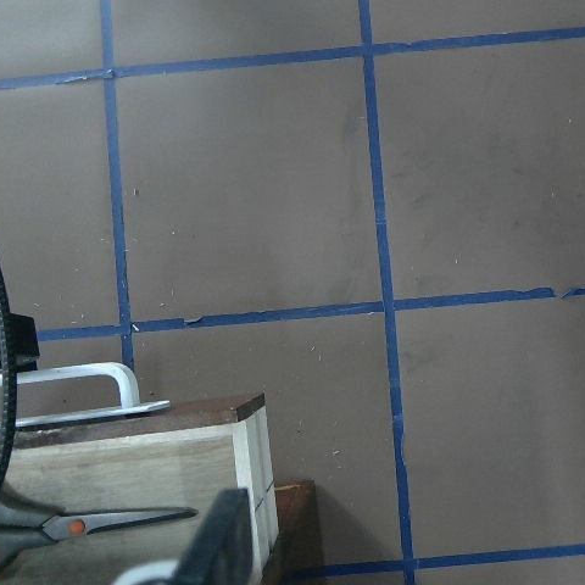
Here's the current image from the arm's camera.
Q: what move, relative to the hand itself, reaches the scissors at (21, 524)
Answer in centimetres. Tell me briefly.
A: Estimate: 24.5cm left, 11.3cm down and 19.3cm forward.
